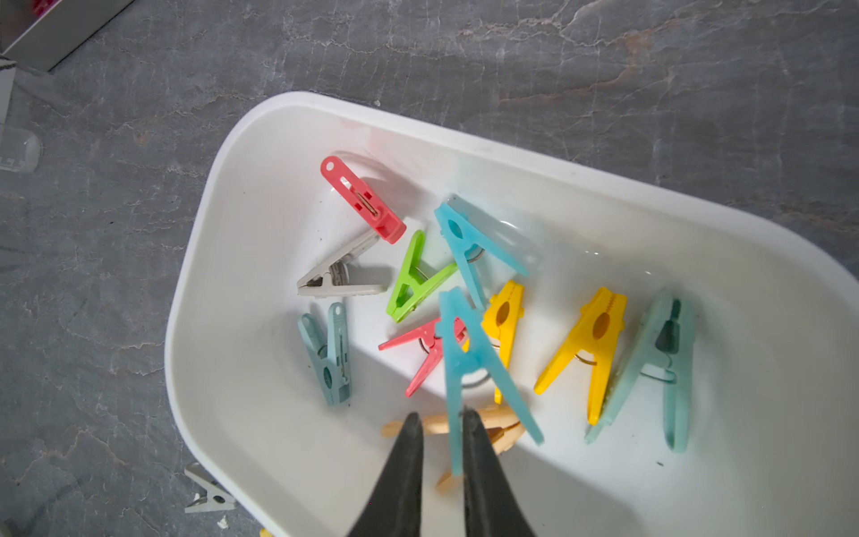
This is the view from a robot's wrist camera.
**Question:** For the fingers to point straight at the white plastic storage box @ (765, 474), how much horizontal and vertical travel is needed?
(A) 10.5 centimetres right, then 1.2 centimetres down
(B) 10.5 centimetres left, then 1.2 centimetres down
**Answer:** (A)

**Question:** Determine if the end effector, advanced 1.5 centimetres along its pointing direction, would still be short of the light-blue clothespin @ (660, 347).
(A) Yes
(B) No
**Answer:** (A)

**Question:** How far does the light-blue clothespin @ (660, 347) sit to either side of the jaws?
(A) 9.3 centimetres right
(B) 9.3 centimetres left
**Answer:** (A)

**Question:** What's the depth to the white plastic storage box @ (765, 474)?
(A) 5.3 centimetres
(B) 9.6 centimetres
(C) 32.2 centimetres
(D) 17.6 centimetres
**Answer:** (B)

